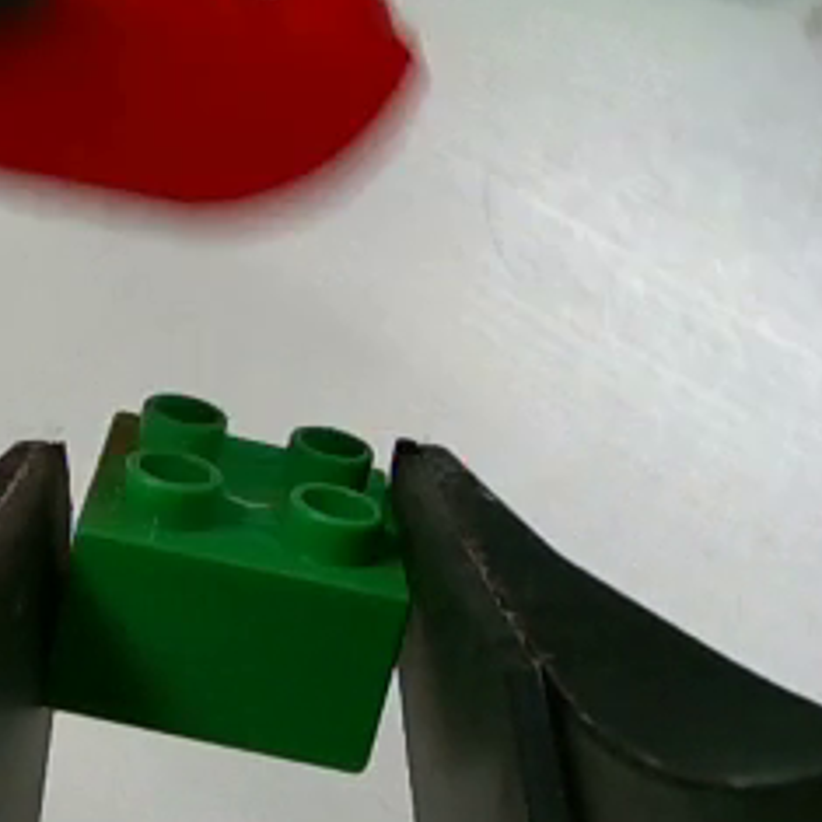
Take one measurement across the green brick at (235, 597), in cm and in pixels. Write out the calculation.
Physical span ≈ 3.2 cm
Edge pixels: (206, 738), (268, 444)
Span in the image = sqrt((268 - 206)^2 + (738 - 444)^2) = 300 px
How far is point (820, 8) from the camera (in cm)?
36.0
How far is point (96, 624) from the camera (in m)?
0.129
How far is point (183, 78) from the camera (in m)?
0.115
